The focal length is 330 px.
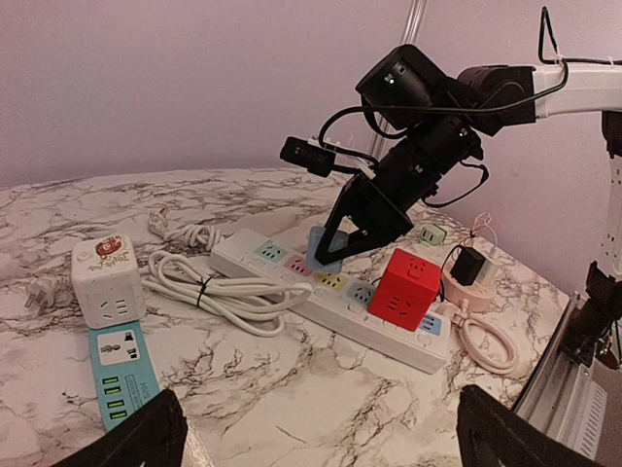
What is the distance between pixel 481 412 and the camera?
0.075 meters

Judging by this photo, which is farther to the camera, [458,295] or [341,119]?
[341,119]

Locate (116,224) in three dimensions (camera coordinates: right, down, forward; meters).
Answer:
(-0.297, -0.023, 0.424)

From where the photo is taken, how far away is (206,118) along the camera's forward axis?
65.8cm

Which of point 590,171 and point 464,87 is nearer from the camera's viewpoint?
point 464,87

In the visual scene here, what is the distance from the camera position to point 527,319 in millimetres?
468

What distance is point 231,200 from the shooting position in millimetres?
583

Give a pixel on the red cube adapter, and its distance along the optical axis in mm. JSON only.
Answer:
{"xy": [408, 282], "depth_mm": 321}

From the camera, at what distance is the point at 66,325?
0.829 ft

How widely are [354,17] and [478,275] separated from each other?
71.8cm

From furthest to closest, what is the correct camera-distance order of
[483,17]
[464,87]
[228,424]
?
1. [483,17]
2. [464,87]
3. [228,424]

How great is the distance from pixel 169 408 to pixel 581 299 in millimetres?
828

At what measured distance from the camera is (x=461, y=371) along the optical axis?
33.7 centimetres

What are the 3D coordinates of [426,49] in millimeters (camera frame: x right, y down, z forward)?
(329, -575, 840)

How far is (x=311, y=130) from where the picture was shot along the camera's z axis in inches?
33.56

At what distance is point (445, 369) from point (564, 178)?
1.923 feet

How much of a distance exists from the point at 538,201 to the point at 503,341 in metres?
0.452

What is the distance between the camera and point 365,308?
0.356 metres
